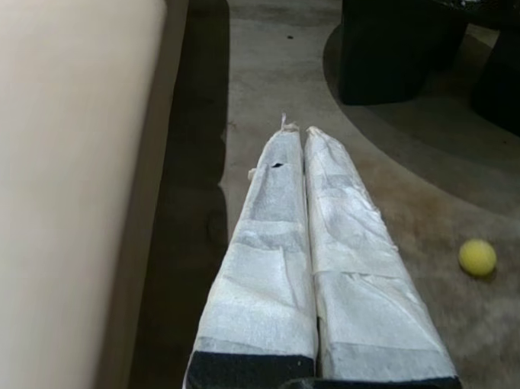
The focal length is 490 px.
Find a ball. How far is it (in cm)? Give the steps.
Location: (477, 256)
Opposite edges: (477, 238), (477, 278)
Size in pixels = 278 − 238 = 40 px
Actual size ≈ 7.5 cm
Distance = focal length × actual size / size in pixels = 490 × 7.5 / 40 = 91.9 cm
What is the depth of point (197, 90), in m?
1.29
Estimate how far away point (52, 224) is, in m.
0.41
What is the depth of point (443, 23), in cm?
113.9
